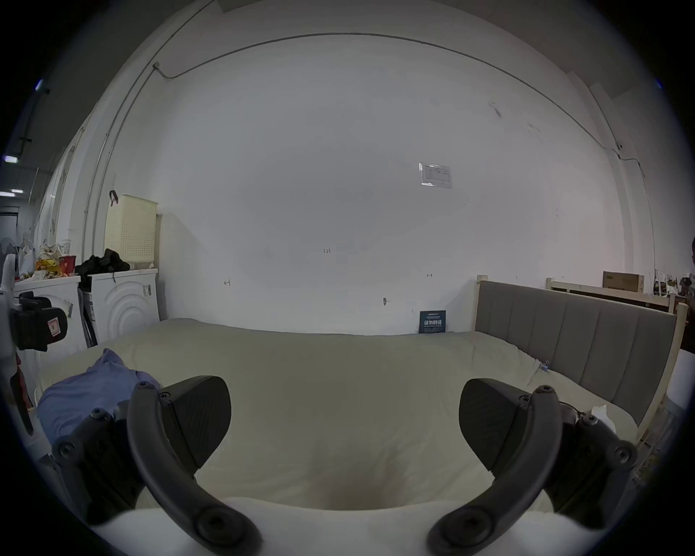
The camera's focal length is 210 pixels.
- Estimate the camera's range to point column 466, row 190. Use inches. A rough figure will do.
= 45
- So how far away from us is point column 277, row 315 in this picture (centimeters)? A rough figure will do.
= 117
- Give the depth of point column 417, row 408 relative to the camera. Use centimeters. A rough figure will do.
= 47
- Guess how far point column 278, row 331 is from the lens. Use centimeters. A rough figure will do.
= 118
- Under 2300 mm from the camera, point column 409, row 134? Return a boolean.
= True
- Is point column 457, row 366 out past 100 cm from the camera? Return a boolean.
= False
